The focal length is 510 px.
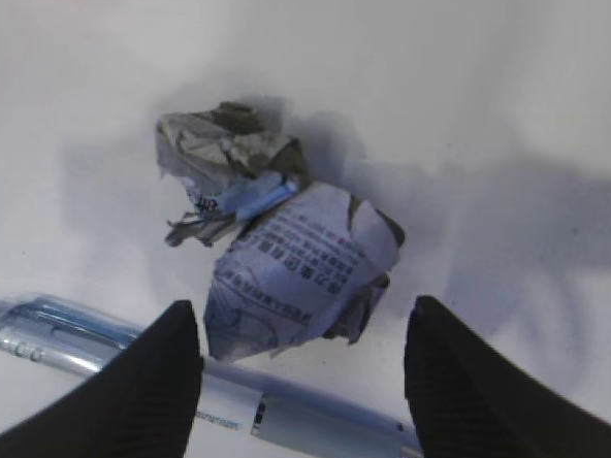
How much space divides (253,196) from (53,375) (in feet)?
0.299

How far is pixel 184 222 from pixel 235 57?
0.158 feet

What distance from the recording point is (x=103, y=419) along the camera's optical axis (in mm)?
72

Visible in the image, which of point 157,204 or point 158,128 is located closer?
point 158,128

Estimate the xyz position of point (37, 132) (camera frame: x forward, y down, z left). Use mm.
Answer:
(147, -28, 78)

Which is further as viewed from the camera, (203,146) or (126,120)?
(126,120)

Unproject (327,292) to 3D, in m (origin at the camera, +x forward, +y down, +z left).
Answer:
(0.119, 0.015, -0.005)

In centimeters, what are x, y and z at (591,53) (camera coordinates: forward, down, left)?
(12.4, -4.3, -7.1)

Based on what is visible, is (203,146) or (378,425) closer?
(203,146)

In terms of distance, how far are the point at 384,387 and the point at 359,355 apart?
0.037 feet

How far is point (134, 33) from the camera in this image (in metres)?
0.138

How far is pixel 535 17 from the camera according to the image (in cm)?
12.5

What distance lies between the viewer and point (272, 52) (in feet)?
0.441

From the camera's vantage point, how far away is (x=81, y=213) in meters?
0.149

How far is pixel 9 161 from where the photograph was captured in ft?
0.490

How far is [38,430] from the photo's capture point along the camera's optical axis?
6.9 cm

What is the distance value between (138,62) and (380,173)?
7.4 centimetres

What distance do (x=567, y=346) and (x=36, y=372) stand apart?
0.155 m

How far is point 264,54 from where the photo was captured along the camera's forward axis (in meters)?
0.135

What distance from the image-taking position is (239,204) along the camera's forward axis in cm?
12.3

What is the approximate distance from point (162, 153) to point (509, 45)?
90mm
